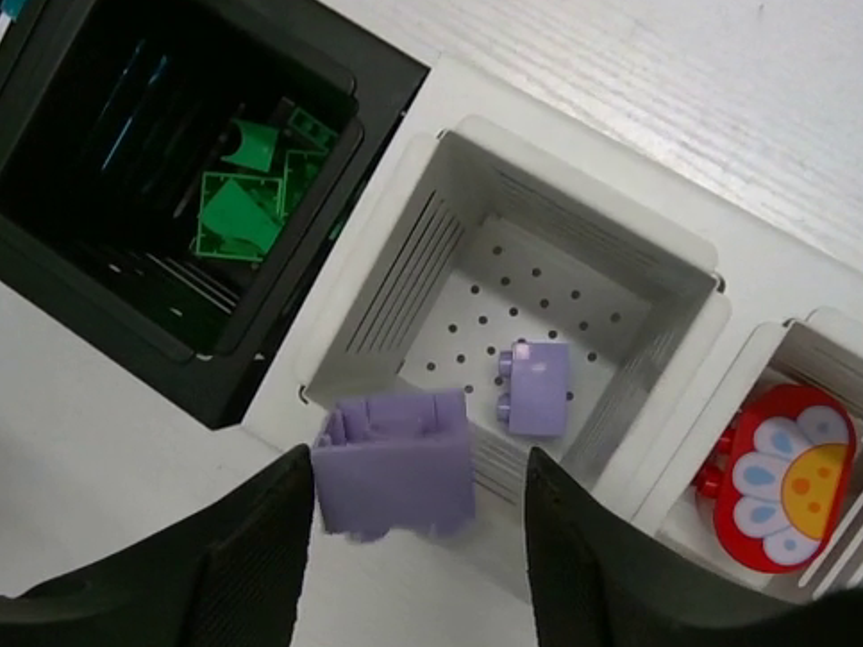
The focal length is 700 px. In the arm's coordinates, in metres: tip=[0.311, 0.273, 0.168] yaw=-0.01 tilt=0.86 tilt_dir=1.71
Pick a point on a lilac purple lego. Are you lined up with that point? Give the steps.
Lilac purple lego: pixel (393, 467)
Going straight down, the gripper lands at: (417, 461)
Offset right in the picture ~ -0.003 m
Offset up in the picture ~ 0.000 m
Picture right, in the arm's axes = (cos(yaw), sin(yaw)) = (cos(-0.01), sin(-0.01)) = (1.000, -0.010)
Picture up, in the arm's axes = (-sin(yaw), cos(yaw)) = (0.010, 1.000)
Move = offset right * picture right + offset up * picture up = -0.003 * (1.000, -0.010) + 0.000 * (0.010, 1.000) = (-0.003, 0.000) m
Goal = tip + move = (0.311, 0.273) + (-0.003, 0.000) = (0.308, 0.273) m
Length of the move = sqrt((-0.003)**2 + 0.000**2) = 0.003 m
Lined up (within 0.02 m)? 0.003 < 0.02, so yes
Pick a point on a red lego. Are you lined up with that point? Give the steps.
Red lego: pixel (774, 476)
Going straight down, the gripper lands at: (417, 461)
Offset right in the picture ~ 0.099 m
Offset up in the picture ~ -0.016 m
Picture right, in the arm's axes = (cos(yaw), sin(yaw)) = (cos(-0.01), sin(-0.01)) = (1.000, -0.010)
Picture up, in the arm's axes = (-sin(yaw), cos(yaw)) = (0.010, 1.000)
Move = offset right * picture right + offset up * picture up = 0.099 * (1.000, -0.010) + (-0.016) * (0.010, 1.000) = (0.099, -0.017) m
Goal = tip + move = (0.311, 0.273) + (0.099, -0.017) = (0.410, 0.256) m
Length of the move = sqrt(0.099**2 + (-0.017)**2) = 0.100 m
Lined up (within 0.02 m)? 0.100 >= 0.02, so no
